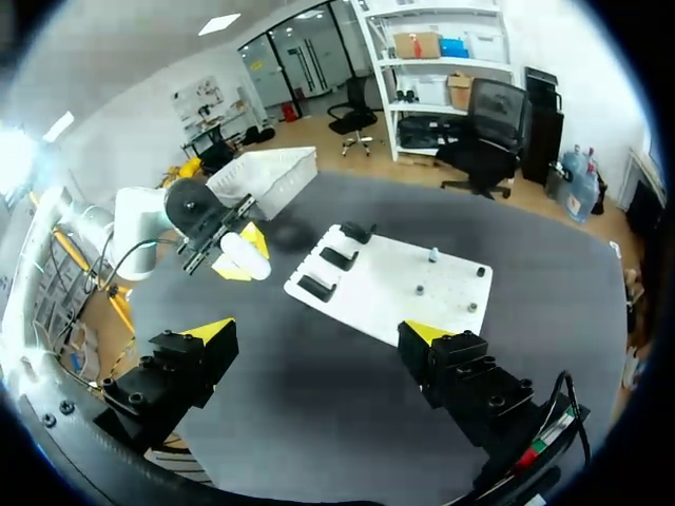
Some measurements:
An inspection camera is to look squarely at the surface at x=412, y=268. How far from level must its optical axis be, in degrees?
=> Approximately 90°.
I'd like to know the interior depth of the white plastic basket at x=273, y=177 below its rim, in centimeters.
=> Approximately 7.8 cm.
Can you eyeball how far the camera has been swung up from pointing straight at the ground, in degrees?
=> Approximately 44°.
